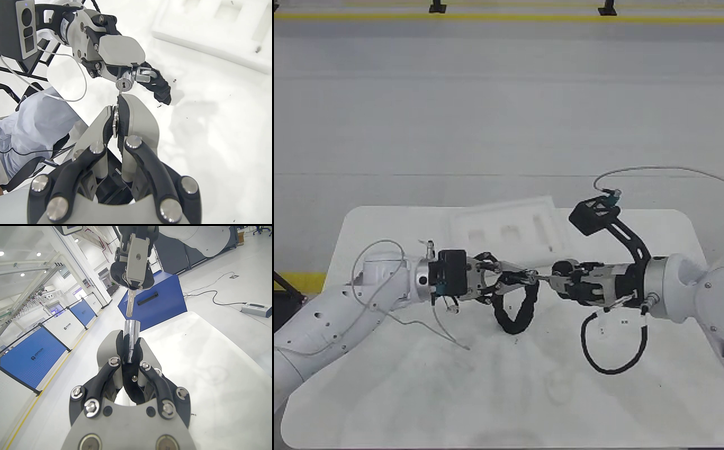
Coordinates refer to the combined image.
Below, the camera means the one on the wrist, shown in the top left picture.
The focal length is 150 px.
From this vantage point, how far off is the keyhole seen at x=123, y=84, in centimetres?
Maybe 16.1 centimetres.
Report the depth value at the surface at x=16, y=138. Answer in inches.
Roughly 25.0 inches from the viewpoint.
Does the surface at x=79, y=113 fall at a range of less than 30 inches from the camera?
Yes.
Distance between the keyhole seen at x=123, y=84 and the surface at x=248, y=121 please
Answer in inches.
~13.6 inches
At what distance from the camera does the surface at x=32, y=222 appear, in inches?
2.1 inches or so.
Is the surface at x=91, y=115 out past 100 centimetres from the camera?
No.
